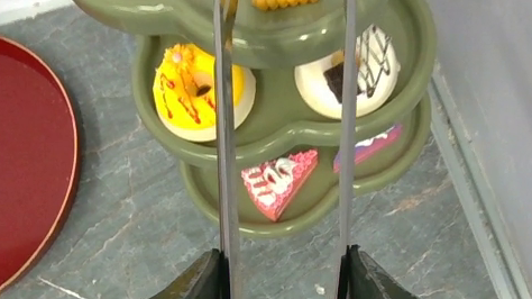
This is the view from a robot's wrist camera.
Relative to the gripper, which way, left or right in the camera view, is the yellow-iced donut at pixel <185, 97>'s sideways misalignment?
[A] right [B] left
B
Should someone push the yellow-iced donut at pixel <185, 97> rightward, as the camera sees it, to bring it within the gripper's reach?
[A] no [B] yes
B
